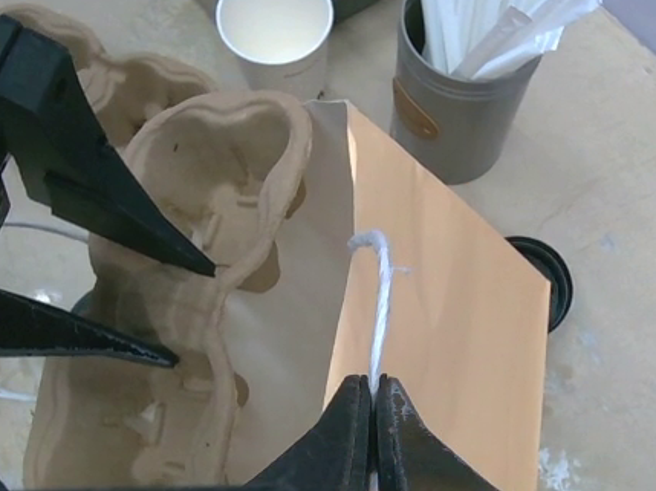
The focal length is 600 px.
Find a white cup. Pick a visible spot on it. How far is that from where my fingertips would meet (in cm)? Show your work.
Where the fingertips would meet: pixel (374, 389), depth ~ 14.9 cm
White cup: pixel (274, 13), depth ~ 48.1 cm
Ahead = object depth - fingertip depth = 48.1 - 14.9 = 33.2 cm
Right of the fingertips ~ -8.4 cm
Down from the fingertips ~ -26.3 cm
Total distance = sqrt(ahead**2 + right**2 + down**2) = sqrt(33.2**2 + (-8.4)**2 + (-26.3)**2) = 43.2 cm
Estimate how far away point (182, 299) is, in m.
0.24
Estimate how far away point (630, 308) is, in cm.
52.7
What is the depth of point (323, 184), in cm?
25.3
